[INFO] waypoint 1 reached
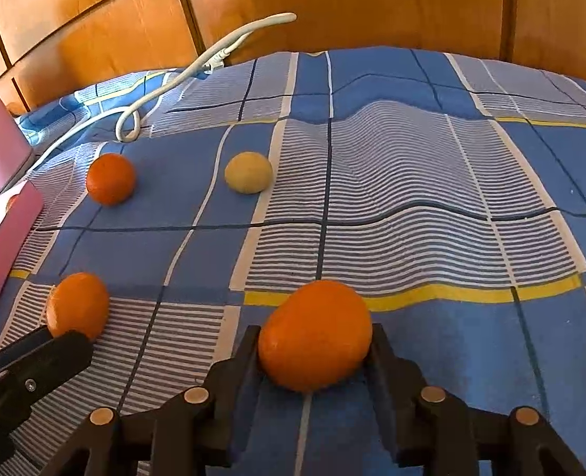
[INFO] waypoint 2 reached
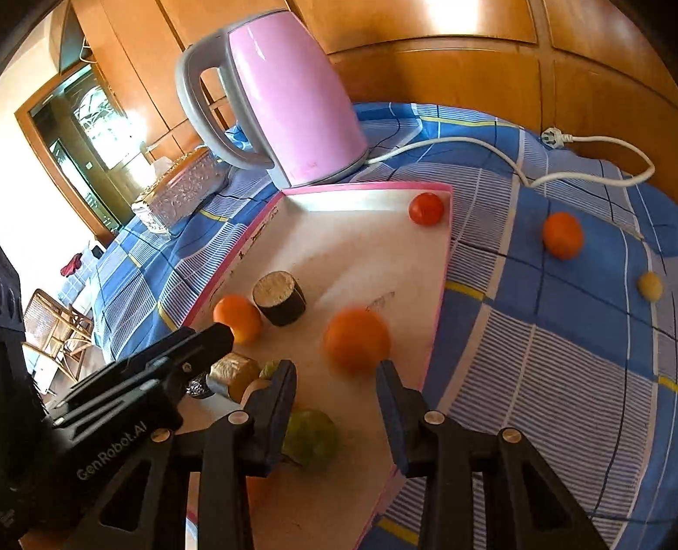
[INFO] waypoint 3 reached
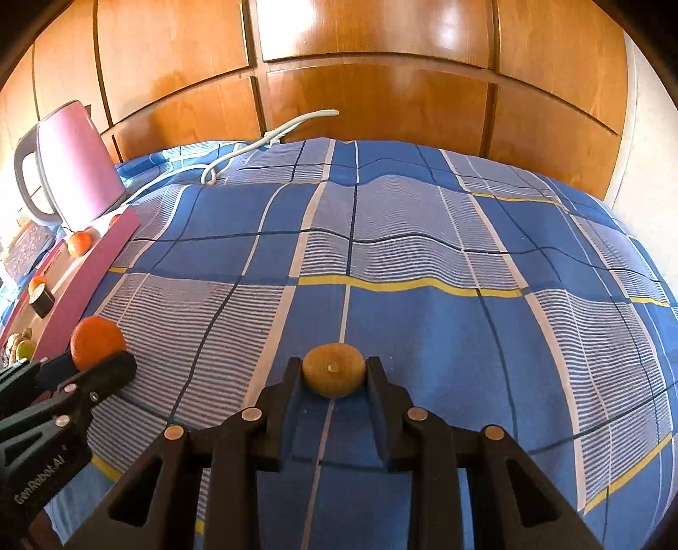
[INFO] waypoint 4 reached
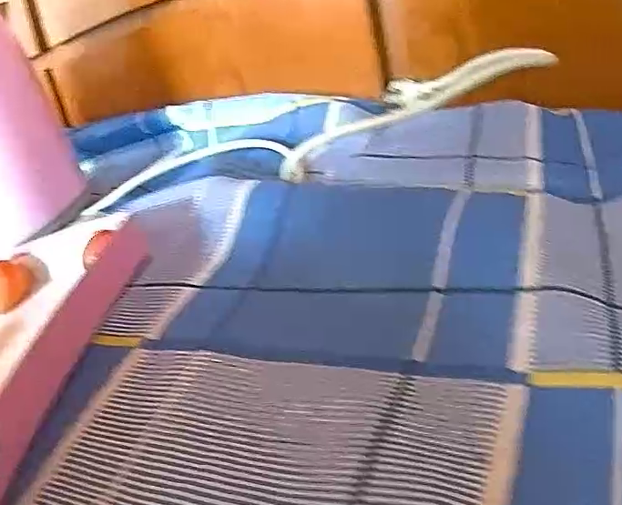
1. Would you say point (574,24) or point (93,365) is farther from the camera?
point (574,24)
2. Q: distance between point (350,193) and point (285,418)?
approx. 0.181 metres
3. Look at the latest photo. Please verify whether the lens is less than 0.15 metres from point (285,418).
no
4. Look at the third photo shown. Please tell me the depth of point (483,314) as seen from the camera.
approx. 0.147 metres
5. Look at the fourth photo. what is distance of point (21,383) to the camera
approx. 0.219 metres
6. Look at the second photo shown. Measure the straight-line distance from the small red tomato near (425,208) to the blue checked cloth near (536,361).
approx. 0.147 metres
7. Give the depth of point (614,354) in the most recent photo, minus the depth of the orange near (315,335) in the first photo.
0.098 metres
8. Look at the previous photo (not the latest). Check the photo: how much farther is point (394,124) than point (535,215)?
approx. 0.127 metres
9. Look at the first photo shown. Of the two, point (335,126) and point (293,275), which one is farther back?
point (335,126)
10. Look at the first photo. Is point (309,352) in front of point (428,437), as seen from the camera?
no
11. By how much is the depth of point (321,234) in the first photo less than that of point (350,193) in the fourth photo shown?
0.187 metres
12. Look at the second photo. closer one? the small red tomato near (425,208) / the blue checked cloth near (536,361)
the blue checked cloth
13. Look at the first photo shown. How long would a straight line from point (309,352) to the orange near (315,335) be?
approx. 0.006 metres
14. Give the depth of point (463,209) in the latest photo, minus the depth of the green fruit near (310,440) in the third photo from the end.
0.194 metres
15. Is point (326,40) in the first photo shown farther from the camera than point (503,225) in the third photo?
yes
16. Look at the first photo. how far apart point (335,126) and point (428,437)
approx. 0.209 metres
